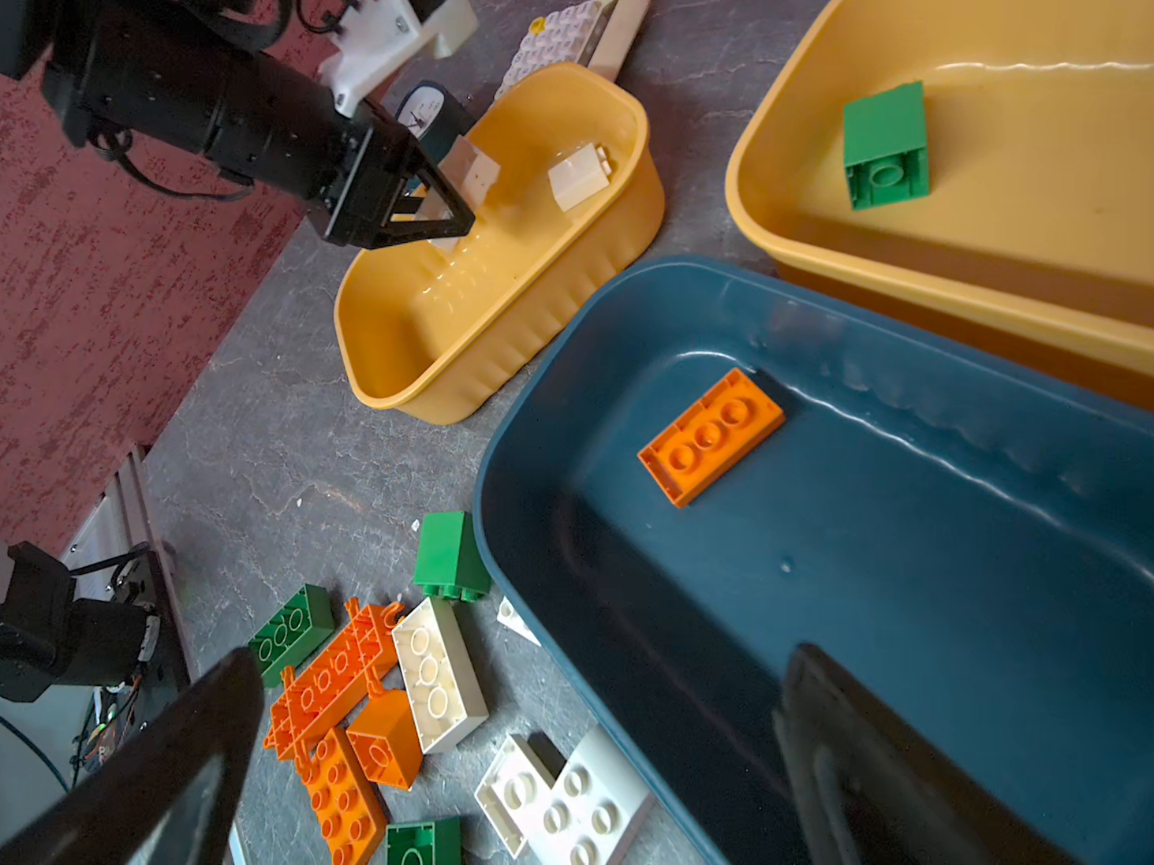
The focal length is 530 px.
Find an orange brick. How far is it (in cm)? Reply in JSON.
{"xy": [723, 426], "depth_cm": 25.7}
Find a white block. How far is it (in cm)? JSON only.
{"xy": [445, 695], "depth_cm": 27.6}
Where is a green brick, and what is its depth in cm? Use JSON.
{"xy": [450, 571], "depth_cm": 29.3}
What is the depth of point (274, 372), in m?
0.573
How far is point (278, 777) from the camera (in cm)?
34.6
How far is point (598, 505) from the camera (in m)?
0.287
